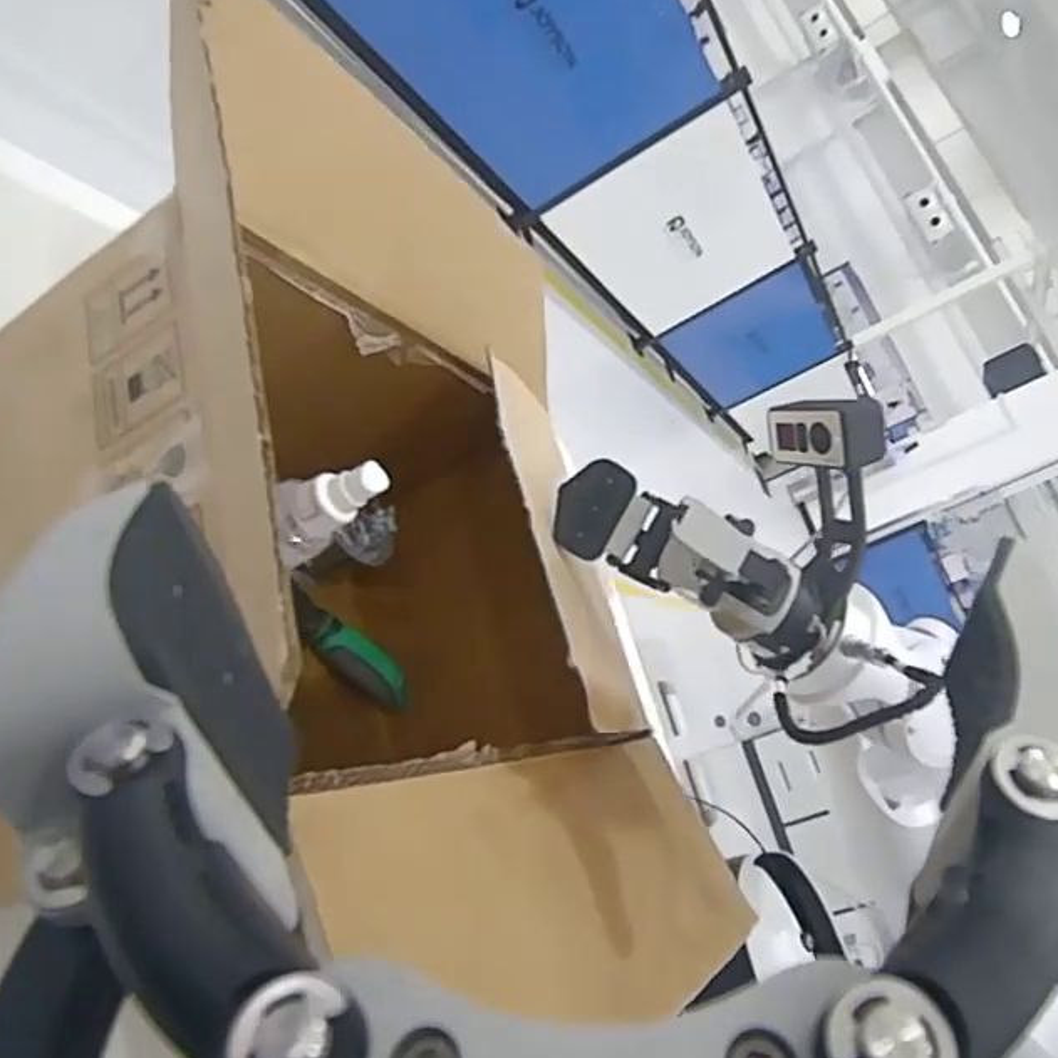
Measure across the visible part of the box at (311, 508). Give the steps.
Physical size ≈ 47.3 cm
Edges: (64, 279), (750, 917)
Apparent size = √((750 - 64)² + (917 - 279)²) = 937 px
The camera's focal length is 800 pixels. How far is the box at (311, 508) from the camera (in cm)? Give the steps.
Distance = focal length · physical size / apparent size = 800 · 47.3 / 937 = 40.4 cm
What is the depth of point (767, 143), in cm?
340.4
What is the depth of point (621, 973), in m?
0.322
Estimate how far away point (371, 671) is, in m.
0.485
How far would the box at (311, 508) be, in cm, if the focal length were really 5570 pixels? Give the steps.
Distance = focal length · physical size / apparent size = 5570 · 47.3 / 937 = 281.2 cm
